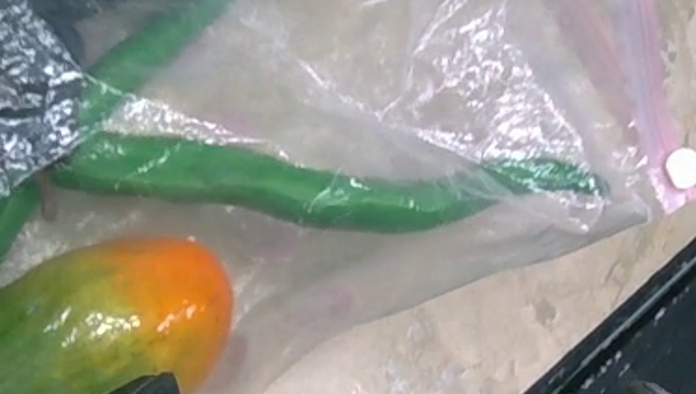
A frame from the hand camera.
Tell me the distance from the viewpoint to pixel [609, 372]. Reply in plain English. It's about 15.1 in away.
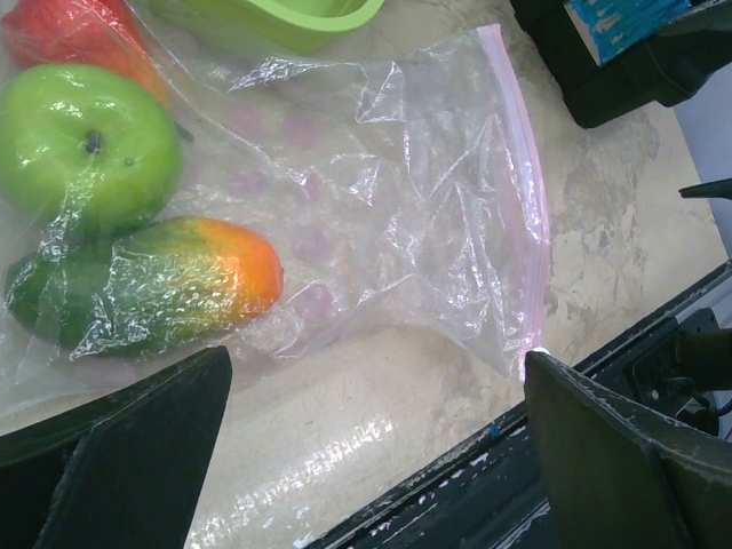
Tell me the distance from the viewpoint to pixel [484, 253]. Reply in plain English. It's about 11.7 in away.
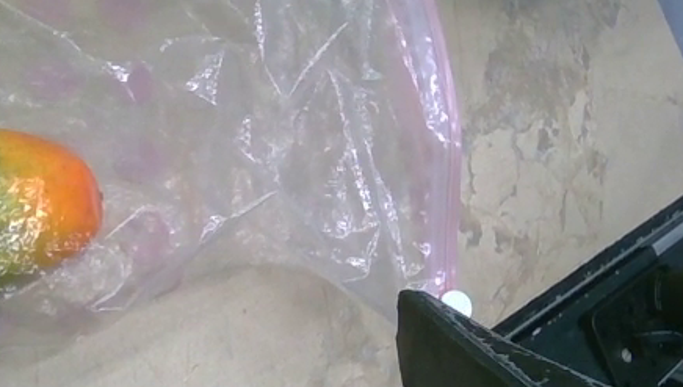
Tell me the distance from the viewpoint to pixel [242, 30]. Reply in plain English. It's about 11.3 in away.
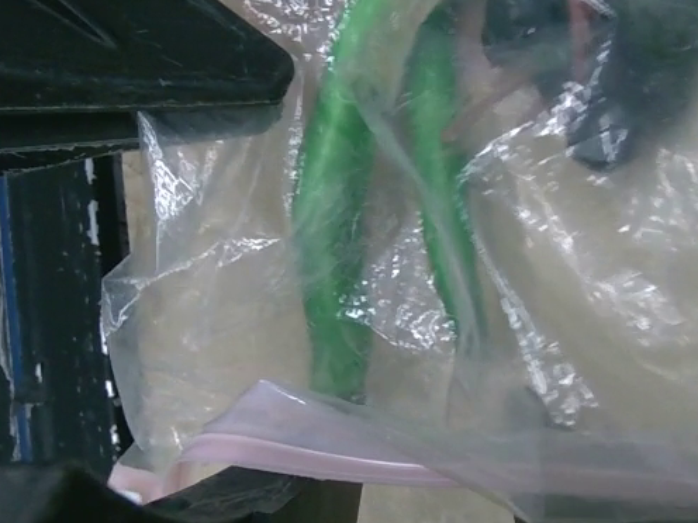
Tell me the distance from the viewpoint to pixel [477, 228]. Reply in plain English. It's about 6.9 in away.
